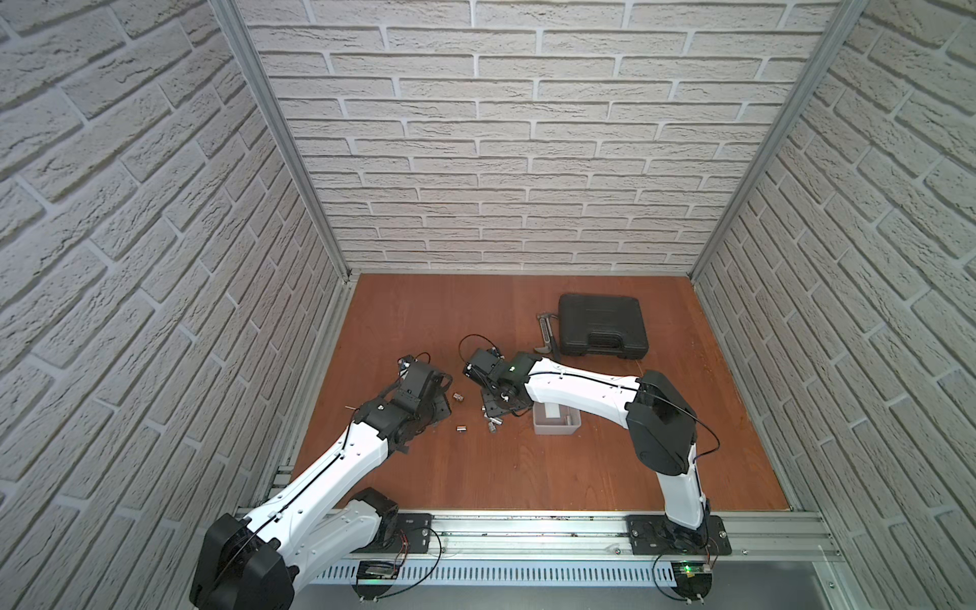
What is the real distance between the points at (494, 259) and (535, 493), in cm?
72.2
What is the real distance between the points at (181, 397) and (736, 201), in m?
1.34
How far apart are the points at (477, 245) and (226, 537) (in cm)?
92.1
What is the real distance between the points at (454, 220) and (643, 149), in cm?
55.0
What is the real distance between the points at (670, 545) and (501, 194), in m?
0.92
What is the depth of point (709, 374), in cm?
99.8
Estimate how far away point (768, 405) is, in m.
0.93
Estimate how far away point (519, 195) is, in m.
1.05
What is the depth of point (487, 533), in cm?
76.9
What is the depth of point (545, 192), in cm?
104.2
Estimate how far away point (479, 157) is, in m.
0.96
